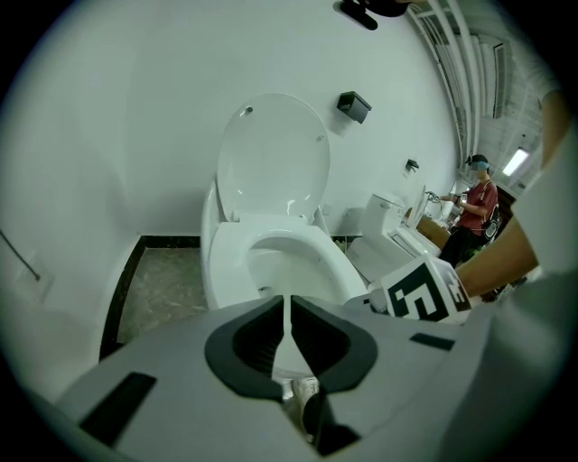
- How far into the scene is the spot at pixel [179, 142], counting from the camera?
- approx. 463 millimetres
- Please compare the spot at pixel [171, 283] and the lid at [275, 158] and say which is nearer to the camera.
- the lid at [275, 158]
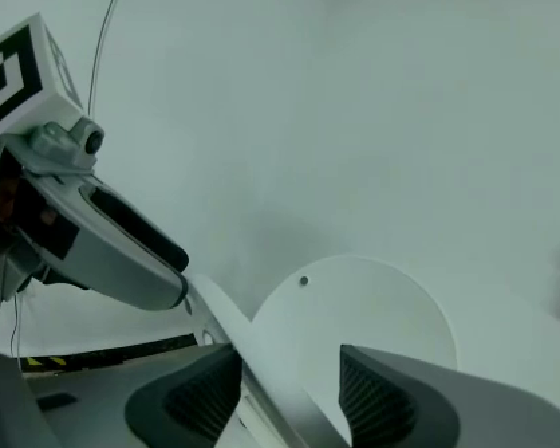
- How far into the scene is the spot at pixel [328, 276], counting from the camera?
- approx. 319 millimetres
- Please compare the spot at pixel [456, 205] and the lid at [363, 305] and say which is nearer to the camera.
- the lid at [363, 305]
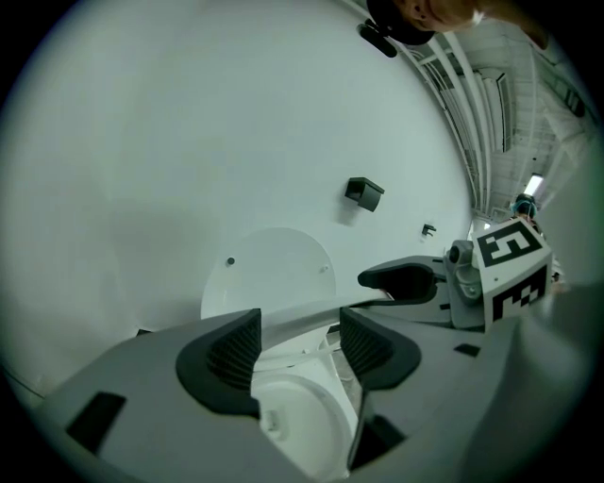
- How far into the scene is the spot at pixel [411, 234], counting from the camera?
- approx. 1105 millimetres
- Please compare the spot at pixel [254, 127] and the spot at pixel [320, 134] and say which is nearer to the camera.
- the spot at pixel [254, 127]
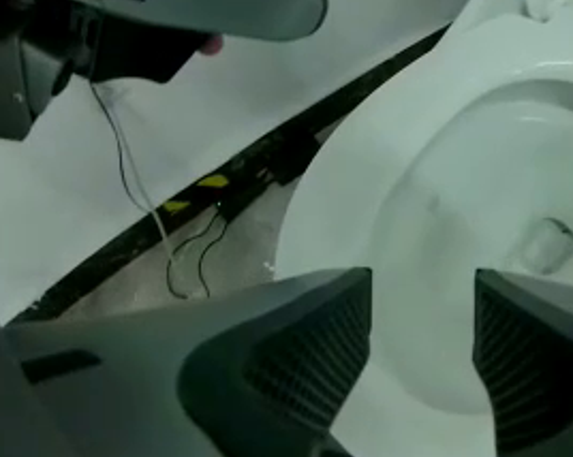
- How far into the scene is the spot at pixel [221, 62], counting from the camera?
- approx. 689 millimetres
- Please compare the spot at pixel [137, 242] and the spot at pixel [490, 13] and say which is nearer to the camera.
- the spot at pixel [490, 13]
